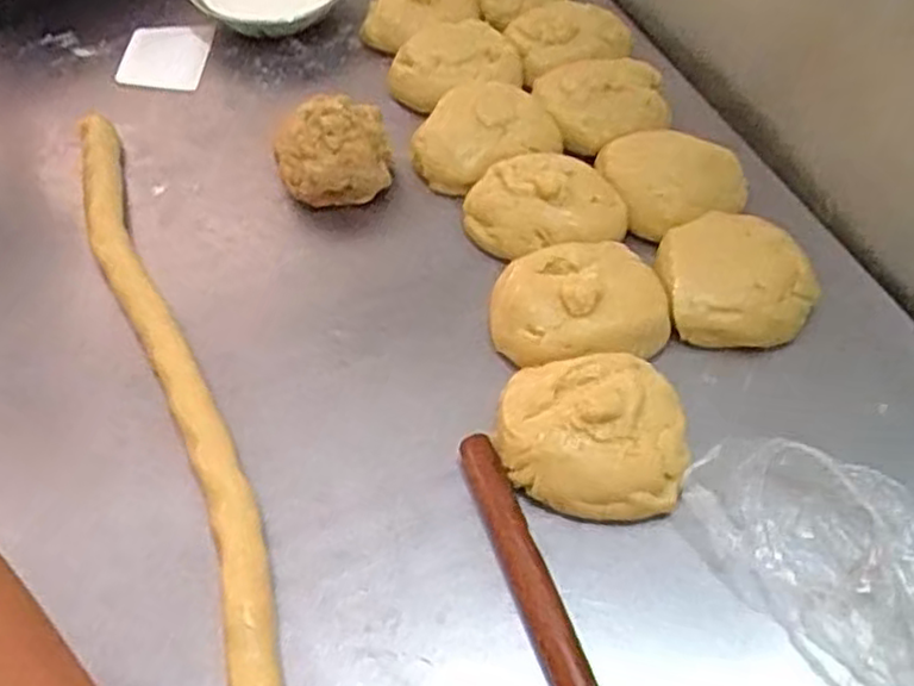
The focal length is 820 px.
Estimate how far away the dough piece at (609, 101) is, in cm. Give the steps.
Opposite edges: (553, 118), (662, 76)
Actual size ~ 12.6 cm
Size in pixels = sqrt((662 - 553)**2 + (118 - 76)**2) = 117 px
Distance = focal length * actual size / size in pixels = 820 * 12.6 / 117 = 88.3 cm
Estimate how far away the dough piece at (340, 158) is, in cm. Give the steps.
Opposite edges: (273, 151), (391, 151)
Actual size ~ 11.9 cm
Size in pixels = 391 - 273 = 118 px
Distance = focal length * actual size / size in pixels = 820 * 11.9 / 118 = 82.7 cm
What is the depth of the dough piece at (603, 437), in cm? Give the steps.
Opposite edges: (490, 437), (687, 437)
Actual size ~ 15.3 cm
Size in pixels = 687 - 490 = 197 px
Distance = focal length * actual size / size in pixels = 820 * 15.3 / 197 = 63.7 cm
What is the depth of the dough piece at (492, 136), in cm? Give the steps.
Opposite edges: (412, 165), (544, 107)
Actual size ~ 15.1 cm
Size in pixels = sqrt((544 - 412)**2 + (165 - 107)**2) = 144 px
Distance = focal length * actual size / size in pixels = 820 * 15.1 / 144 = 86.0 cm
